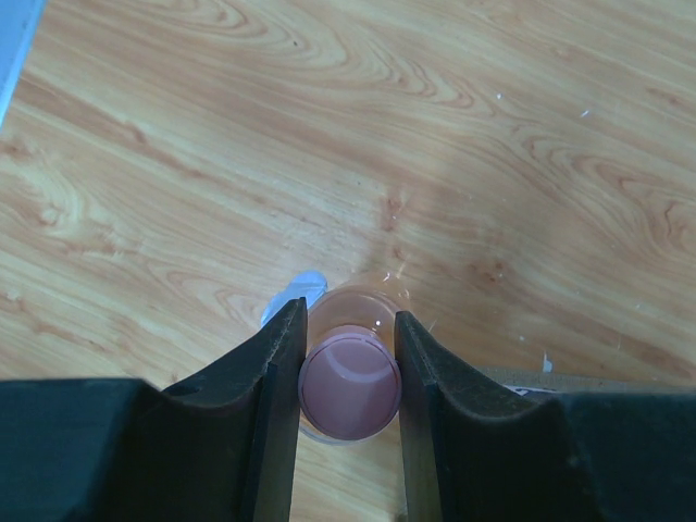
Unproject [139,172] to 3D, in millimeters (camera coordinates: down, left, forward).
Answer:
(-74, 172, 338)

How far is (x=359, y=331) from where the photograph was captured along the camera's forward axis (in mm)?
119

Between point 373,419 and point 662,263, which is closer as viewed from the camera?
point 373,419

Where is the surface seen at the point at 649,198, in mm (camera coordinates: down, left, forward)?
(-49, -219, 312)

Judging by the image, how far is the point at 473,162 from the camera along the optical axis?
0.32m

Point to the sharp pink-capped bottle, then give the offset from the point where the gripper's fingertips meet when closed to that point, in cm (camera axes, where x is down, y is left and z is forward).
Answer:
(348, 385), offset (1.5, 0.1, -3.2)

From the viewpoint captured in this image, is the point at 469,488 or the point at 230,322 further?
the point at 230,322

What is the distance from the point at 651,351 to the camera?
318 mm

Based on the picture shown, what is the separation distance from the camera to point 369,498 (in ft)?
1.11

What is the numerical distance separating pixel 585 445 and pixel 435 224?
29.8 cm

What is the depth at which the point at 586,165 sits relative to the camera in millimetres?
314

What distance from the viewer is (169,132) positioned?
33.5 cm

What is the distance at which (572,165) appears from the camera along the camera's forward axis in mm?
315

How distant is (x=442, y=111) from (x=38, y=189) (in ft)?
1.09

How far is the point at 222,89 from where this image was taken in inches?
13.01

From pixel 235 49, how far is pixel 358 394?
0.31 meters

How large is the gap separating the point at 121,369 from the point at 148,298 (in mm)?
64

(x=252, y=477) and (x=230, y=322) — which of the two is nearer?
(x=252, y=477)
